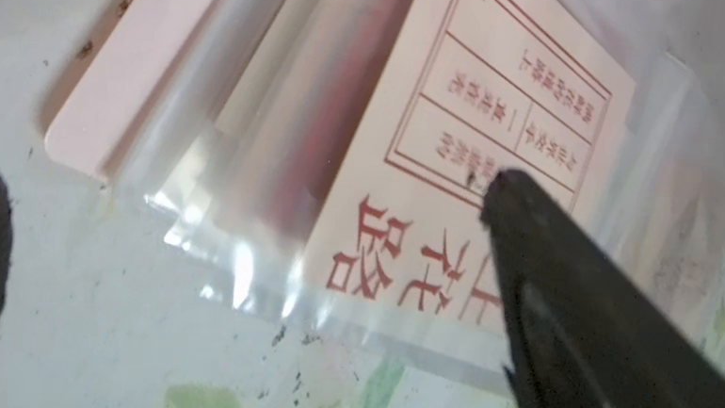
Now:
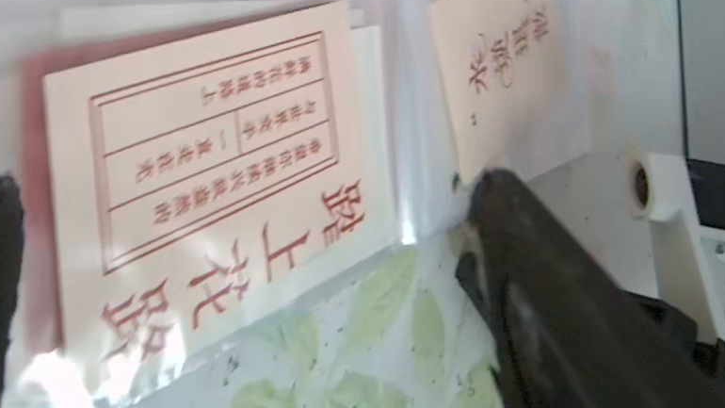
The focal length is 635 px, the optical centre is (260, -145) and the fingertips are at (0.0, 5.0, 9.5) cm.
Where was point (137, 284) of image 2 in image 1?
[395, 202]
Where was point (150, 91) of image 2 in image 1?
[500, 8]
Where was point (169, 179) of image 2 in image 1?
[465, 115]
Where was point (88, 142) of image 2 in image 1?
[445, 4]
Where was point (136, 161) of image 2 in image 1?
[458, 67]
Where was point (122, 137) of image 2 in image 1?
[464, 29]
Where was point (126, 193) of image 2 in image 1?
[437, 92]
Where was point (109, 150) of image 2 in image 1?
[451, 30]
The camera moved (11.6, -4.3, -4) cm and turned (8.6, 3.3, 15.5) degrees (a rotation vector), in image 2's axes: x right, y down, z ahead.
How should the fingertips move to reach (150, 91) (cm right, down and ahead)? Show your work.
Same point in image 1: (500, 8)
Lens distortion: small
With the camera's turn undone = (500, 8) rotated by (-8.6, -3.3, -15.5) degrees = (514, 40)
Shift in x = 514 - 150 = 364 px
Pixels from centre = 514 - 260 = 254 px
Depth = (focal length · move right - pixels from centre · move ahead) / shift = (635 · 11.6 - 254 · (-4)) / 364 = (7366 - (-1016)) / 364 = 8382 / 364 = 23.0 cm
Right of the camera ≈ -4.0 cm
Down from the camera ≈ 8.0 cm
From the fingertips = (right, down, depth) - fingertips = (-4.0, 8.0, 23.0) - (0.0, 5.0, 9.5) = (-4.0, 3.0, 13.5) cm
Between the fingers? no
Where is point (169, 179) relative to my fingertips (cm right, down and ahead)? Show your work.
Same point in image 1: (465, 115)
Lens distortion: small
With the camera's turn undone = (465, 115) rotated by (-8.6, -3.3, -15.5) degrees = (516, 162)
Shift in x = 516 - 169 = 347 px
Pixels from centre = 516 - 260 = 256 px
Depth = (focal length · move right - pixels from centre · move ahead) / shift = (635 · 11.6 - 256 · (-4)) / 347 = (7366 - (-1024)) / 347 = 8390 / 347 = 24.2 cm
Right of the camera ≈ -3.4 cm
Down from the camera ≈ 11.6 cm
From the fingertips = (right, down, depth) - fingertips = (-3.4, 11.6, 24.2) - (0.0, 5.0, 9.5) = (-3.4, 6.6, 14.7) cm
Between the fingers? no
